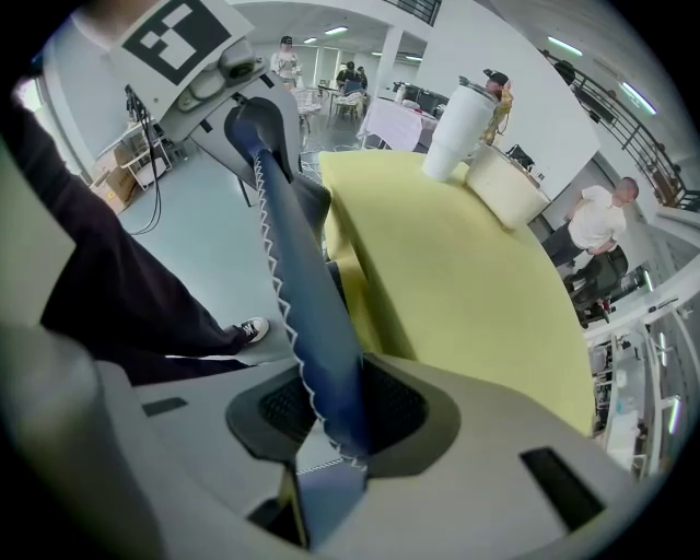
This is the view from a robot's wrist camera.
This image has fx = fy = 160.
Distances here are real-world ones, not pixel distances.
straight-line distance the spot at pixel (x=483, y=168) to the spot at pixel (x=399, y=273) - 39 cm
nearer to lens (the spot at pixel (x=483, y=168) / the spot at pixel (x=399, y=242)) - The spot at pixel (x=399, y=242)
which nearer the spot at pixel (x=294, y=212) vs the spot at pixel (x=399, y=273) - The spot at pixel (x=294, y=212)
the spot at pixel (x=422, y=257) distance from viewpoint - 23 cm
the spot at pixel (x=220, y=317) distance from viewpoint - 83 cm
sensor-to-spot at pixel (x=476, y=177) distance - 33 cm
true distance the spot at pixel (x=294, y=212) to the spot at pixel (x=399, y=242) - 17 cm
